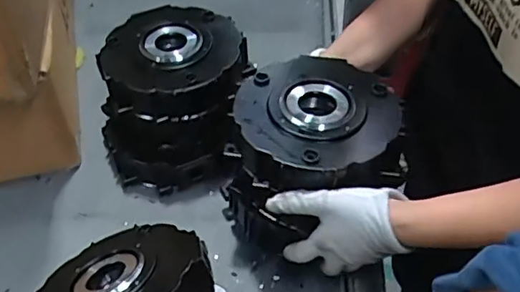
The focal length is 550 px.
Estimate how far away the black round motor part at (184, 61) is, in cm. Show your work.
Edge pixels: (98, 67), (254, 67)
Real size ≈ 19.3 cm
Size in the image = 254 - 98 = 156 px
Depth = focal length × real size / size in the image = 550 × 19.3 / 156 = 68.0 cm
